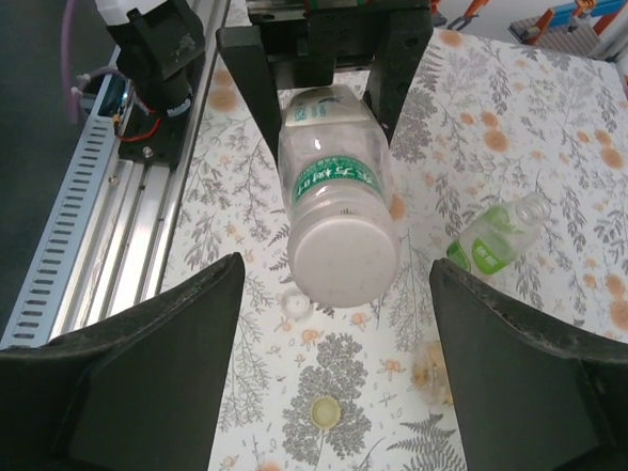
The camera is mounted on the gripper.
the white cap at (x=344, y=247)/the small cap at (x=325, y=411) closer to jaws ... the white cap
